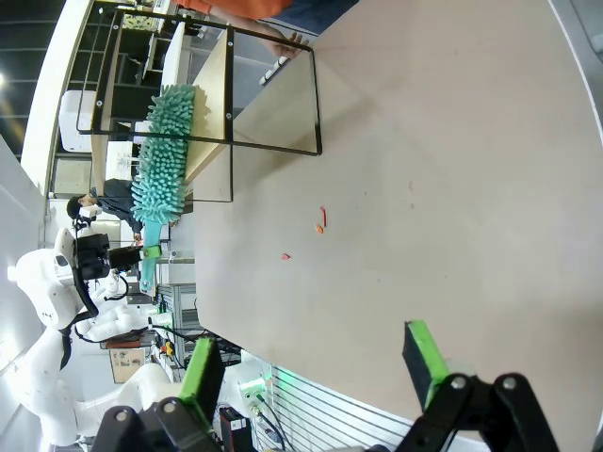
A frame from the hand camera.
Query: The shelf at column 215, row 89 — depth, in mm?
Result: approx. 479mm
Query: In terms of distance from the camera, does point column 241, row 368 exceed point column 259, row 343? Write 1 for yes and 0 for no.
Result: 1
Query: In three-dimensional space, how far apart are the shelf at column 215, row 89 and point column 515, row 97, in mm?
Result: approx. 412mm
Query: How far away does point column 542, row 119 sit from the point where this was shot, in mm?
Result: approx. 238mm
Query: Tell me if point column 232, row 185 is farther away than point column 57, row 155. Write 1 for yes and 0 for no.
Result: 0
Query: For point column 515, row 97 and point column 279, row 279, which is farther from the camera?
Result: point column 279, row 279
